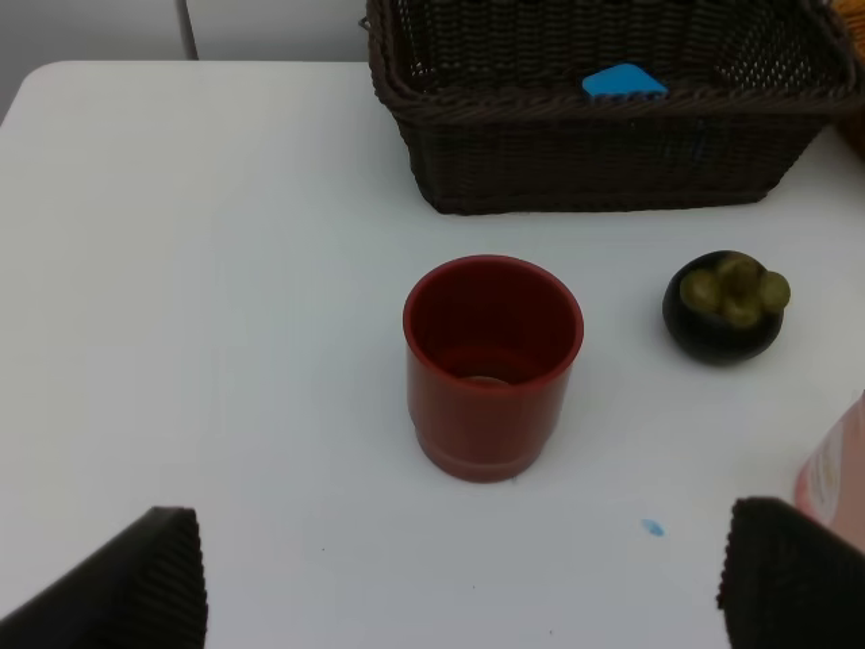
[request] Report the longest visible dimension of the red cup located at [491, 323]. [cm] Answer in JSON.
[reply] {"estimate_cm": 11.0}
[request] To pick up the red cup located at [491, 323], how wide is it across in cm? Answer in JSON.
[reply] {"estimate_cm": 7.0}
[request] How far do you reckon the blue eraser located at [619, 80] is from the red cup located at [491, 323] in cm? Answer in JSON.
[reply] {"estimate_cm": 27.0}
